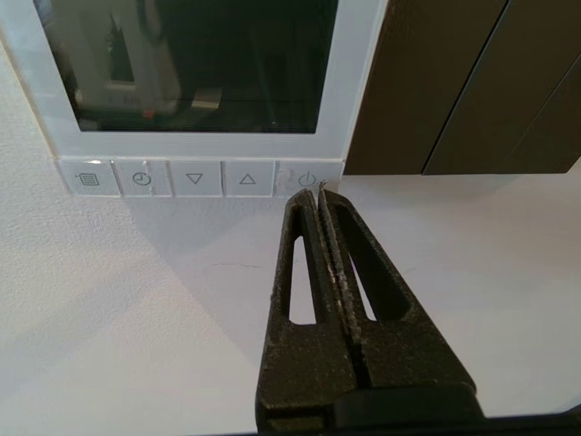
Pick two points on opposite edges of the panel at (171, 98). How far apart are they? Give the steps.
Physical span ≈ 8.4 cm
Opposite edges: (28, 98), (362, 98)
Apparent span = 362 - 28 = 334 px
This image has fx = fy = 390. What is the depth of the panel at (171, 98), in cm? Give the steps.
Distance from the camera = focal length × physical span / apparent span = 390 × 8.4 / 334 = 9.8 cm
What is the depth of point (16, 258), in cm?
16.9
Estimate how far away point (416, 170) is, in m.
0.131
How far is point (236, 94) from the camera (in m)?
0.098
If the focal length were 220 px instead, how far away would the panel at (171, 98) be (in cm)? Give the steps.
Distance from the camera = focal length × physical span / apparent span = 220 × 8.4 / 334 = 5.5 cm
